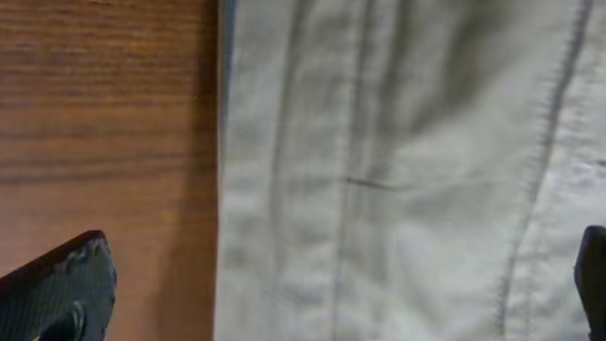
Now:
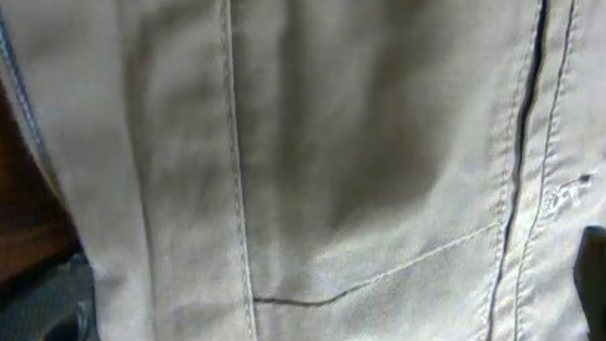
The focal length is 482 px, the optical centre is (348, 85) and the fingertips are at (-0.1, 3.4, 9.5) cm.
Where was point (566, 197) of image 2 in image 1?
[588, 173]
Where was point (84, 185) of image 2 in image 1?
[245, 61]
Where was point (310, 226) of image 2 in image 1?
[396, 129]
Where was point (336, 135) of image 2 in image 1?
[426, 68]
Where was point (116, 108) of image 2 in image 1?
[285, 24]
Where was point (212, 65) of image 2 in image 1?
[352, 6]
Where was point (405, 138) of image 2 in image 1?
[472, 81]
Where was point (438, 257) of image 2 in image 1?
[480, 186]
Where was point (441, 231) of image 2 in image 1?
[485, 164]
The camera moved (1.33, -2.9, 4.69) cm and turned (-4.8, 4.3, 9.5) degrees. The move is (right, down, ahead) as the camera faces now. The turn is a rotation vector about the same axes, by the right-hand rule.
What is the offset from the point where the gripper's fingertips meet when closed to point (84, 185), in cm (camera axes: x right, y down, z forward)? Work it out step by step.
Match in image 1: (245, 61)
Lens distortion: small
Corrected for the turn = (245, 61) rotated by (4.8, -4.3, -9.5) degrees = (200, 40)
Disparity in y = 40 - 185 = -145 px
Pixels from centre = 40 - 85 = -45 px
Depth = (focal length × move down - pixels from centre × move ahead) / disparity = (482 × (-2.9) - (-45) × 4.69) / (-145) = (-1397.8 - (-211.05)) / (-145) = -1186.75 / (-145) = 8.2 cm
Right of the camera = (x - centre x) × depth / focal length = (84 - 348) × 8.2 / 482 = -4.5 cm
Down from the camera = (y - centre y) × depth / focal length = (185 - 85) × 8.2 / 482 = 1.7 cm
Offset = (right, down, depth) - fingertips = (-4.5, 1.7, 8.2) - (-0.1, 3.4, 9.5) = (-4.4, -1.7, -1.3) cm
If I closed now, would that point be between the fingertips? no
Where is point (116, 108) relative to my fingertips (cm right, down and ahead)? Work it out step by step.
Match in image 1: (285, 24)
Lens distortion: small
Corrected for the turn = (285, 24) rotated by (4.8, -4.3, -9.5) degrees = (234, -4)
Disparity in x = 234 - 116 = 118 px
Pixels from centre = 234 - 348 = -114 px
Depth = (focal length × move right - pixels from centre × move ahead) / disparity = (482 × 1.33 - (-114) × 4.69) / 118 = (641.06 - (-534.66)) / 118 = 1175.72 / 118 = 10.0 cm
Right of the camera = (x - centre x) × depth / focal length = (116 - 348) × 10.0 / 482 = -4.8 cm
Down from the camera = (y - centre y) × depth / focal length = (108 - 85) × 10.0 / 482 = 0.5 cm
Offset = (right, down, depth) - fingertips = (-4.8, 0.5, 10.0) - (-0.1, 3.4, 9.5) = (-4.7, -2.9, 0.5) cm
If I closed now, would that point be between the fingertips? no
